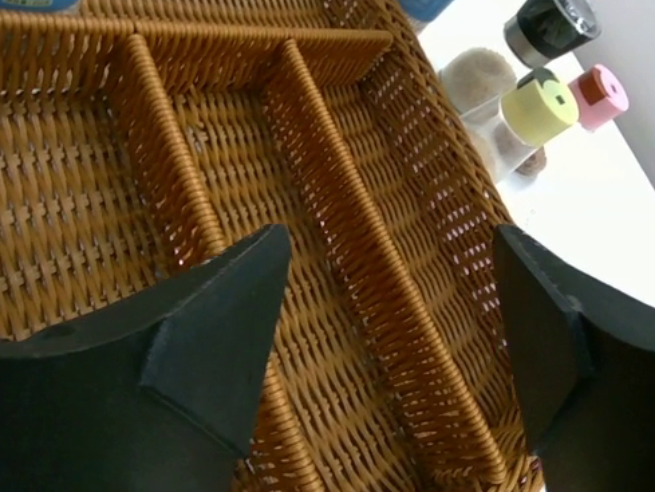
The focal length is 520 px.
Estimate how far from the lens the wicker tray at <237, 83> is. A rough figure will do. Reply in plain English. Maybe 31 cm.
Would you say the wicker tray at <237, 83> is left or right of the gripper? Reply in plain English. Left, I think.
